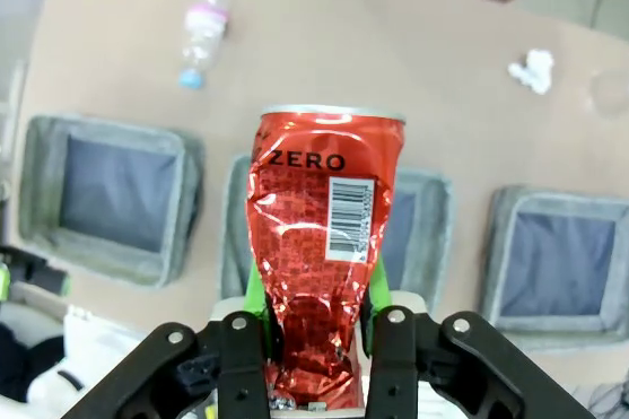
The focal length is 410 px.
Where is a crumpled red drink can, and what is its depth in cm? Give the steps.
Pixel: (326, 249)
Edge pixels: (251, 244), (374, 265)
Apparent span = √((374 − 251)² + (265 − 244)²) = 125 px
Physical span ≈ 3.6 cm
Distance = focal length × physical span / apparent span = 410 × 3.6 / 125 = 11.8 cm
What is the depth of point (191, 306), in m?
0.60
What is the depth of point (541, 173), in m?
0.54
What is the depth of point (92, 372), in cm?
64.1
